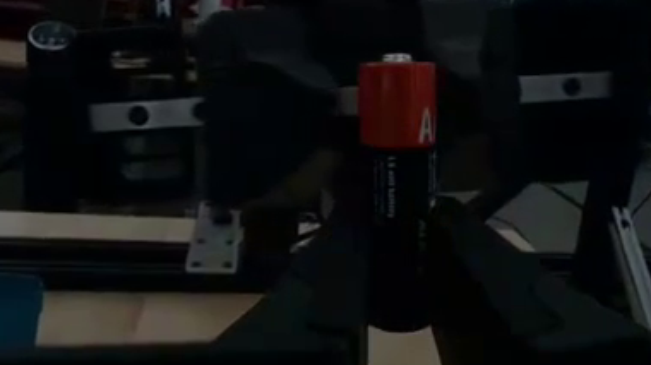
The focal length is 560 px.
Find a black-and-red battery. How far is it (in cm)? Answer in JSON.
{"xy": [398, 81], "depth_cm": 10.1}
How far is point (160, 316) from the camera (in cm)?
50.0
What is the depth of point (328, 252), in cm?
8.0
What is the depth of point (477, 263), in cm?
7.7
